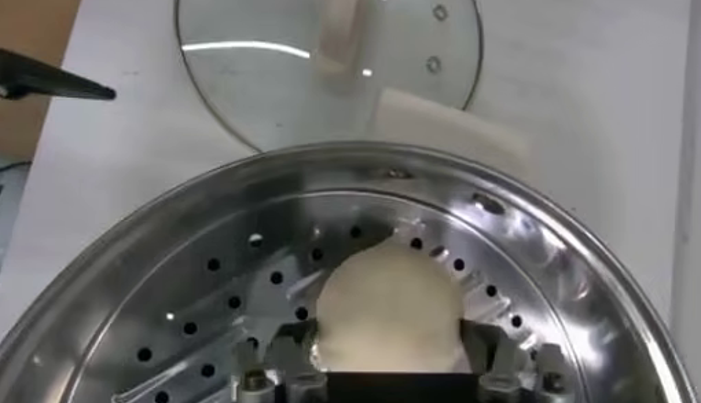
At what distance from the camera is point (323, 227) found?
0.253 metres

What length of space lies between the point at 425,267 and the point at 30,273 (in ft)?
1.034

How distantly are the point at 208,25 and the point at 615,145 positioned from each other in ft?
1.335

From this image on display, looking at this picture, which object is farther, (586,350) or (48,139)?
(48,139)

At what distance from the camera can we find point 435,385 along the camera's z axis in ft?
0.499

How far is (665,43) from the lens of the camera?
0.478 metres

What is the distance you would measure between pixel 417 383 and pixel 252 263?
12.4 centimetres

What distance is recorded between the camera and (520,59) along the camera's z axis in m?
0.447

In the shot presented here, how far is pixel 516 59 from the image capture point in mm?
446

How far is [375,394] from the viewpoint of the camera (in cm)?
14.8

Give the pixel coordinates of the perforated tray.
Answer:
[186,369]

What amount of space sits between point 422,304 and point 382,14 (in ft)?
1.026

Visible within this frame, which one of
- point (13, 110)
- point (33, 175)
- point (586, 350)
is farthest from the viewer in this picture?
point (13, 110)

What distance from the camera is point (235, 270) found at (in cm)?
24.4

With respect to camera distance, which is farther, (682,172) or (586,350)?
(682,172)

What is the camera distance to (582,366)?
23.0cm

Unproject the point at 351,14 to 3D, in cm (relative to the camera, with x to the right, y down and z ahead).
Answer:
(0.1, -14.9, 36.6)

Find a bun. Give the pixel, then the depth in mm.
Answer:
[384,312], 216 mm

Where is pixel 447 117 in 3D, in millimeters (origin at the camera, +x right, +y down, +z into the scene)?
(45, -38, 208)
